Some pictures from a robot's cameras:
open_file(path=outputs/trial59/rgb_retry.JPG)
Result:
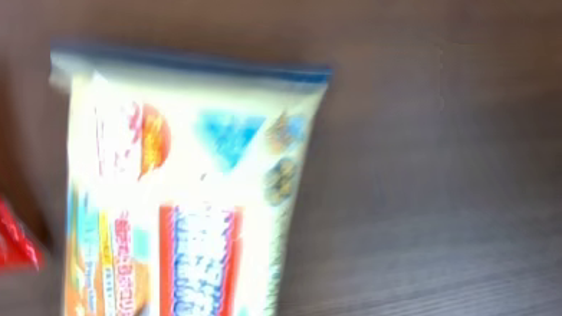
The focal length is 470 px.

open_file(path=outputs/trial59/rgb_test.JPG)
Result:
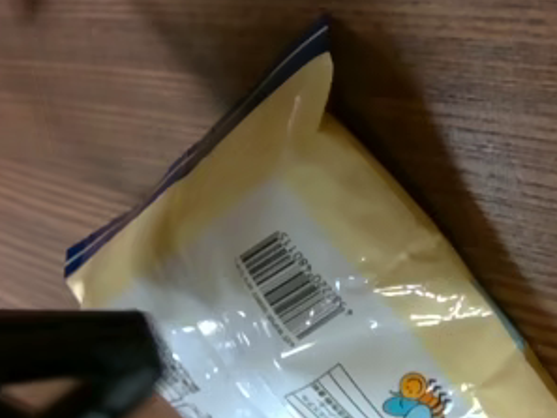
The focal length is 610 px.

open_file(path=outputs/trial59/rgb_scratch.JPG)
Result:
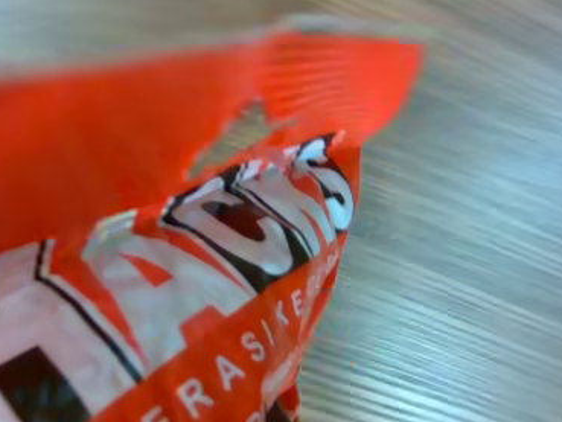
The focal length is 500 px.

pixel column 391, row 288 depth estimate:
167 millimetres
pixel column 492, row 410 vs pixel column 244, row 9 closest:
pixel column 244, row 9
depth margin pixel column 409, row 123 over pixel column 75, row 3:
29 millimetres
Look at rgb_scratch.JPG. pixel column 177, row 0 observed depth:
118 millimetres
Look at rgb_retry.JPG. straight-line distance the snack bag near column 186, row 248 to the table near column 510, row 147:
226 millimetres
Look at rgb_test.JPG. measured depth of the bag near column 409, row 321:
138 millimetres
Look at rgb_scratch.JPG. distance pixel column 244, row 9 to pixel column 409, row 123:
54 millimetres
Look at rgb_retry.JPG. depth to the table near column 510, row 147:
316 millimetres
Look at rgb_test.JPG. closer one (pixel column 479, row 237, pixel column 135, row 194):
pixel column 479, row 237
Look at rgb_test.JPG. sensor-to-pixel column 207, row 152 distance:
155 millimetres
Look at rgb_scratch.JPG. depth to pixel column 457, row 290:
172 millimetres
